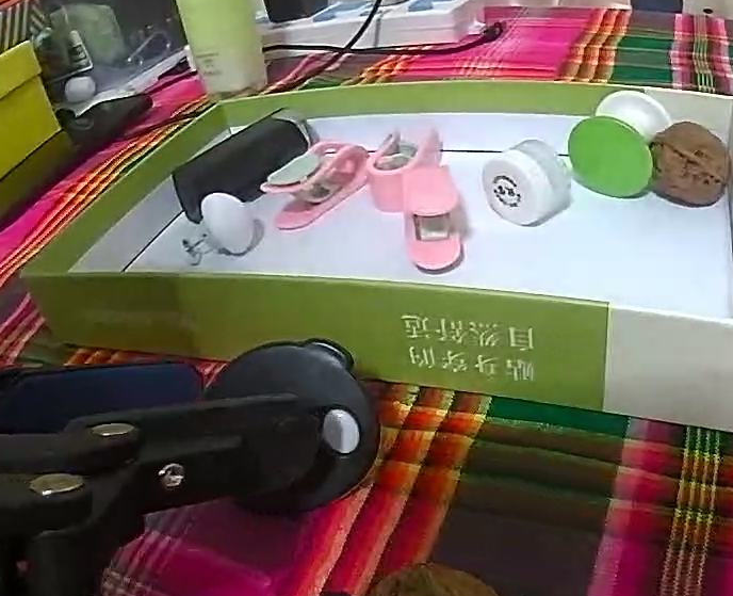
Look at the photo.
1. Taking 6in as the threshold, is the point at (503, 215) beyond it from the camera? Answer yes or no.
Yes
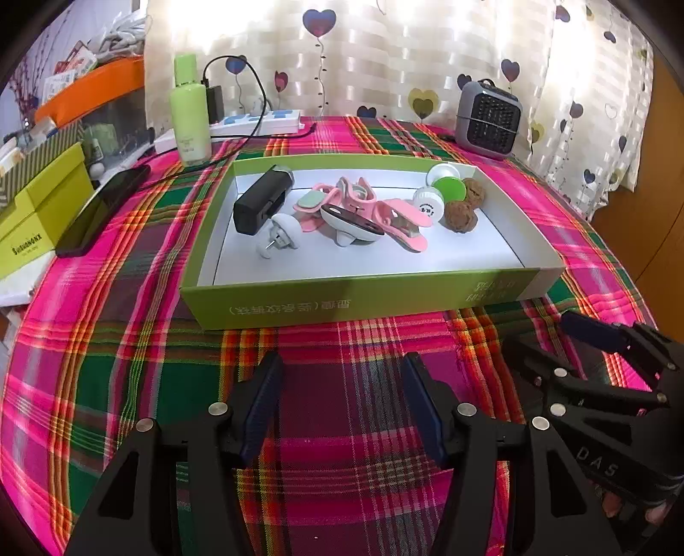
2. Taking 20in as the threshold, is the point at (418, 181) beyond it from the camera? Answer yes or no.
No
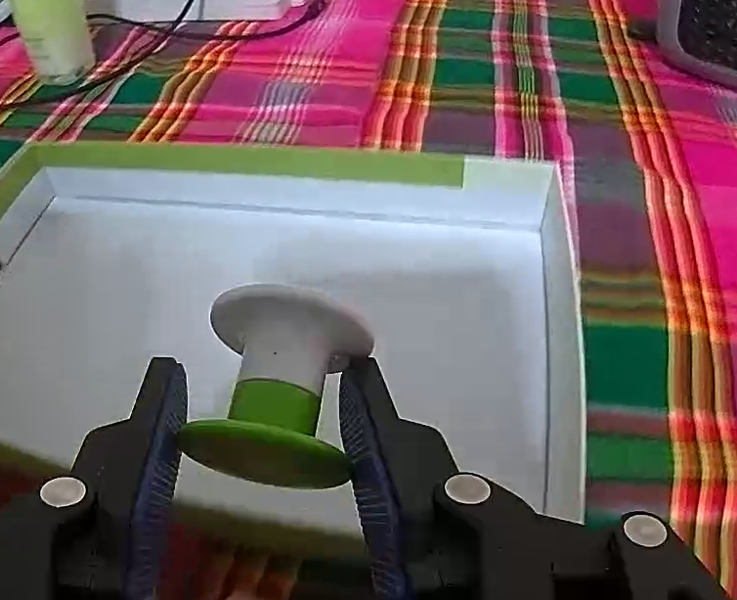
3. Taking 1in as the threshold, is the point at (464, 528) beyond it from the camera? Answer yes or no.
Yes
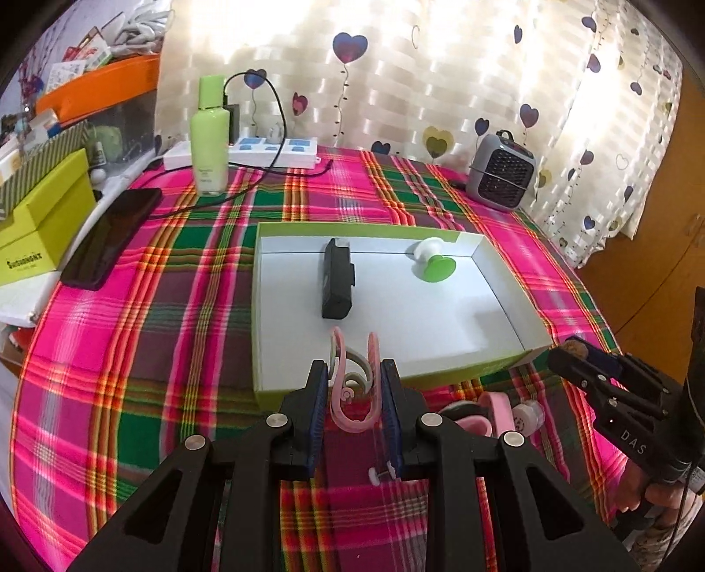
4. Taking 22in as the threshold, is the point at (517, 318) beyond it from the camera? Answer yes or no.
No
